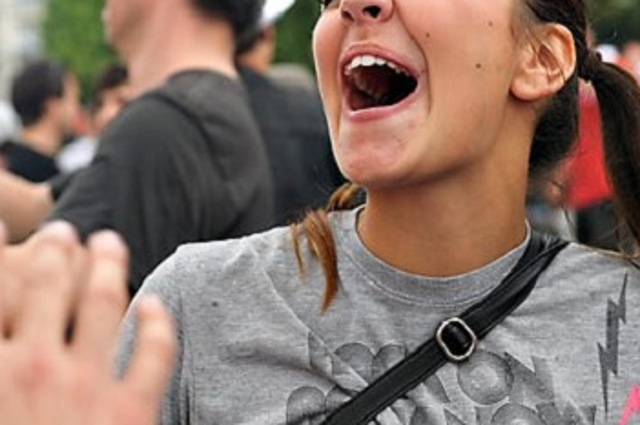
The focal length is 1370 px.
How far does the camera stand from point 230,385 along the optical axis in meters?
1.92

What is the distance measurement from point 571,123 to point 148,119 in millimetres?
861

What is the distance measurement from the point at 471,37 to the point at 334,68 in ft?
0.72

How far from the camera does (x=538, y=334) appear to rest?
1.98m

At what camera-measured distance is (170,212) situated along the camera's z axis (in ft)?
8.82

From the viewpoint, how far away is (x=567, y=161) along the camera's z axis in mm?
2480

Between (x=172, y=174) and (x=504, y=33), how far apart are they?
0.84 metres

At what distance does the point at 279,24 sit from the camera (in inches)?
515

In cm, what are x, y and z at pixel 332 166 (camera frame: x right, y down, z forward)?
(3, -11, 333)

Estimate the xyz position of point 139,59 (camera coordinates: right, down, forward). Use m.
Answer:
(-0.42, -0.35, 3.13)

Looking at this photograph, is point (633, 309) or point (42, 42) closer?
point (633, 309)

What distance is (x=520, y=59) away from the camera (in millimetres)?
2183

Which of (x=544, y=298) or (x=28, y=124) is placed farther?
(x=28, y=124)

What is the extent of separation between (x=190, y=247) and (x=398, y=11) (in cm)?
48

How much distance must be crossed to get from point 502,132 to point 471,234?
19cm

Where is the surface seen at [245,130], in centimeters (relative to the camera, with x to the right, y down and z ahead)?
(-16, -18, 292)

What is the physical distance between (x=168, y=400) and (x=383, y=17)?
0.66 metres

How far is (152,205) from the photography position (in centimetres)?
266

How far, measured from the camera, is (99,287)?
1.01m

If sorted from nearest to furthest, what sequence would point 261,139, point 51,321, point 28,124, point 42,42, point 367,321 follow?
point 51,321, point 367,321, point 261,139, point 28,124, point 42,42

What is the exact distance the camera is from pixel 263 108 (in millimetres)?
3489

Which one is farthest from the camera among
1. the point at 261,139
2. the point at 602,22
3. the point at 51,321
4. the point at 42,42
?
the point at 42,42

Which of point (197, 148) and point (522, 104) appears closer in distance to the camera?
point (522, 104)
